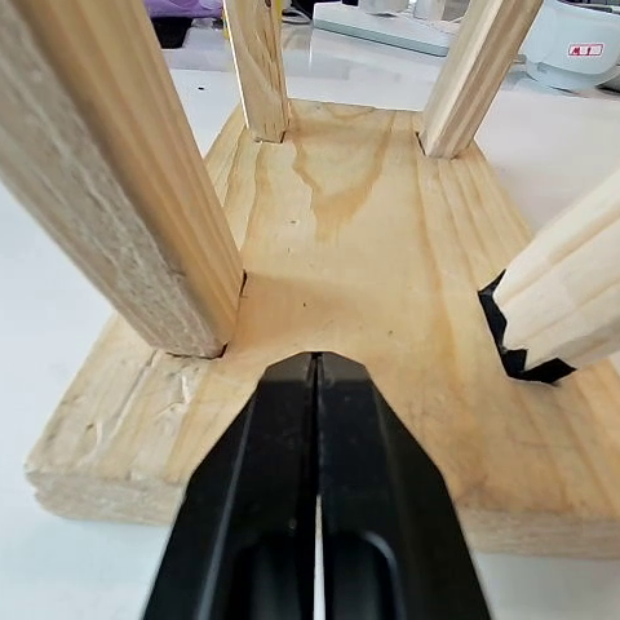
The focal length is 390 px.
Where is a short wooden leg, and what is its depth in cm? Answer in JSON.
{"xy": [497, 25], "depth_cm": 18.3}
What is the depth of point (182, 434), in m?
0.10
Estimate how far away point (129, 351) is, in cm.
10.7
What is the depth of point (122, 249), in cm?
7.9
